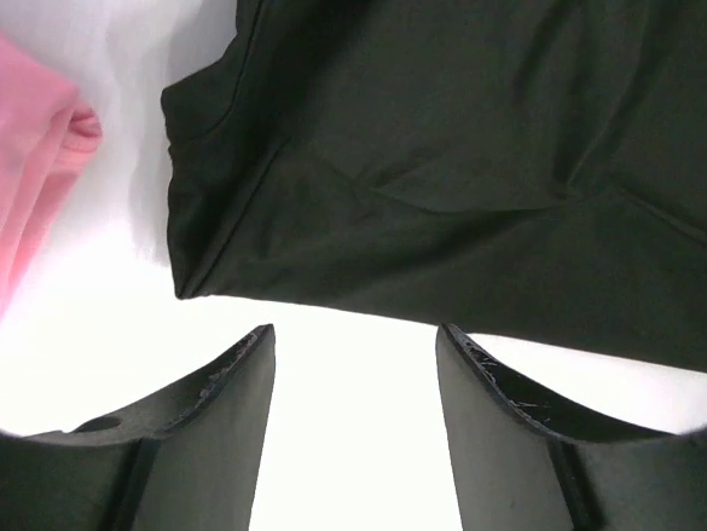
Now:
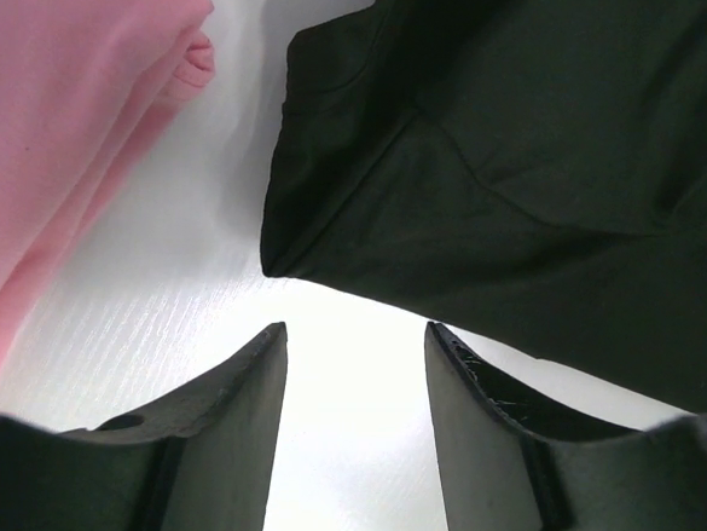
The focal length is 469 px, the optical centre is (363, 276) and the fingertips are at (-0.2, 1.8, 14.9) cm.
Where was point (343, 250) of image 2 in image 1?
[249, 266]
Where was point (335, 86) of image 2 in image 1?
[205, 130]
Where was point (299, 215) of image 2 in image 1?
[198, 242]
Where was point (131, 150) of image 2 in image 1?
[40, 214]
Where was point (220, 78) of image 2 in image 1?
[109, 138]
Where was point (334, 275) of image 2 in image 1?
[248, 287]
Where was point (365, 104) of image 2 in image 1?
[240, 138]
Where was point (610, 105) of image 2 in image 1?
[484, 98]
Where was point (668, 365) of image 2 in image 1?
[603, 320]
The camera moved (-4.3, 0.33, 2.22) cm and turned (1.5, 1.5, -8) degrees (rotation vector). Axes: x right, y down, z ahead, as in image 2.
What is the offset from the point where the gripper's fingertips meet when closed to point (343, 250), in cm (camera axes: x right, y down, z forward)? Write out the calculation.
Same point in image 1: (249, 266)
Lens distortion: small
Without the rotation = (249, 266) rotated by (-1.5, -1.5, 8) degrees = (238, 261)
Disparity in x = 238 - 343 = -105 px
Pixels from centre = 238 - 363 = -125 px
Depth = (focal length · move right - pixels from centre · move ahead) / disparity = (469 · (-4.3) - (-125) · 2.22) / (-105) = (-2016.7 - (-277.5)) / (-105) = -1739.2 / (-105) = 16.6 cm
Right of the camera = (x - centre x) · depth / focal length = (343 - 363) · 16.6 / 469 = -0.7 cm
Down from the camera = (y - centre y) · depth / focal length = (250 - 276) · 16.6 / 469 = -0.9 cm
Offset = (right, down, depth) - fingertips = (-0.7, -0.9, 16.6) - (-0.2, 1.8, 14.9) = (-0.5, -2.7, 1.7) cm
Would the fingertips close on that exact spot? no
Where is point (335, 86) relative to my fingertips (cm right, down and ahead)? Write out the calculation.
Same point in image 1: (205, 130)
Lens distortion: small
Without the rotation = (205, 130) rotated by (-1.5, -1.5, 8) degrees = (214, 121)
Disparity in x = 214 - 335 = -121 px
Pixels from centre = 214 - 363 = -149 px
Depth = (focal length · move right - pixels from centre · move ahead) / disparity = (469 · (-4.3) - (-149) · 2.22) / (-121) = (-2016.7 - (-330.78)) / (-121) = -1685.92 / (-121) = 13.9 cm
Right of the camera = (x - centre x) · depth / focal length = (335 - 363) · 13.9 / 469 = -0.8 cm
Down from the camera = (y - centre y) · depth / focal length = (86 - 276) · 13.9 / 469 = -5.6 cm
Offset = (right, down, depth) - fingertips = (-0.8, -5.6, 13.9) - (-0.2, 1.8, 14.9) = (-0.6, -7.4, -1.0) cm
Would the fingertips close on that exact spot? no
